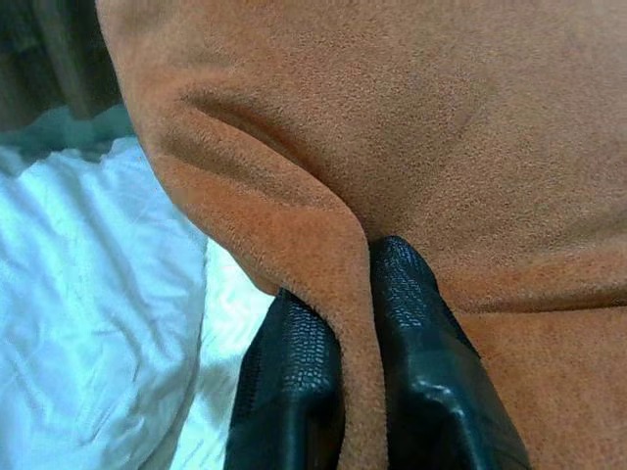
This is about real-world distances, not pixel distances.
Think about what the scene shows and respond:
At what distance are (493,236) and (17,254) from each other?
0.649 m

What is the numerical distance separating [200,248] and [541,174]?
0.544m

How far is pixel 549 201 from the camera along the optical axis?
0.099m

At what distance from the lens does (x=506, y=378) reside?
0.279 ft

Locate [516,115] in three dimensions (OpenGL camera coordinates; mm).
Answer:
(50, 30, -100)

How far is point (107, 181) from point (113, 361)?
1.317 ft

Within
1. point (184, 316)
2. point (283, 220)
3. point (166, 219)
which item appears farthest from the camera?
point (166, 219)

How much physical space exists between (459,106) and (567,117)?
0.030 meters

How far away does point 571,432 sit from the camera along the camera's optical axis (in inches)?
2.99

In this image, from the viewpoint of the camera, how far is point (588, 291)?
0.097 m

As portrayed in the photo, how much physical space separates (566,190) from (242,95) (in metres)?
0.082

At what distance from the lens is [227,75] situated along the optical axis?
0.090 meters

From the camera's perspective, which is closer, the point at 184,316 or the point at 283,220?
the point at 283,220

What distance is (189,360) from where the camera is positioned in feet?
1.408

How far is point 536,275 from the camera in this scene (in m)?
0.098

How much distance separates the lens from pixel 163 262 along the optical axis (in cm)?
54.8

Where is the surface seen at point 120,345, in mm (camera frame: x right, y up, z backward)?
(-211, -119, -429)

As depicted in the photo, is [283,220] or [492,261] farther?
[492,261]

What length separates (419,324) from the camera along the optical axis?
0.060m

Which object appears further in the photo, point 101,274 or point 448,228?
point 101,274

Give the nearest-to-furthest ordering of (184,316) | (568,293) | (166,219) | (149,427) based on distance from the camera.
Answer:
(568,293), (149,427), (184,316), (166,219)

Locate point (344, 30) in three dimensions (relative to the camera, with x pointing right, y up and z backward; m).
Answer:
(0.007, 0.047, -0.093)
